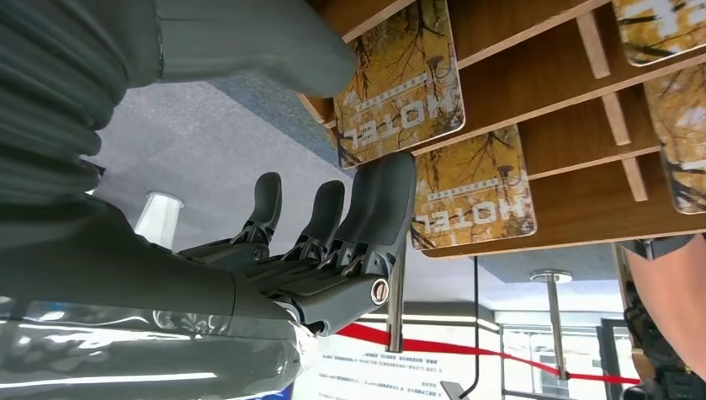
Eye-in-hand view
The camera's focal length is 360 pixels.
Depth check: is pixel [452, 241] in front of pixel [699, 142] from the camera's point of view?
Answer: No.
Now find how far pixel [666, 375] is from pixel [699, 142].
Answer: 192.6 centimeters.
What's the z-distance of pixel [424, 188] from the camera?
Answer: 15.4 centimeters.
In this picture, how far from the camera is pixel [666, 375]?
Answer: 144.5 centimeters.
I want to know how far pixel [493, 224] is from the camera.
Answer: 13.4 centimeters.
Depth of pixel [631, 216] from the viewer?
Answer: 12.5 centimeters.
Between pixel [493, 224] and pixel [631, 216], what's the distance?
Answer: 4.6 centimeters.
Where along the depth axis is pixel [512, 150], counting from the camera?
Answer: 13.3 centimeters.
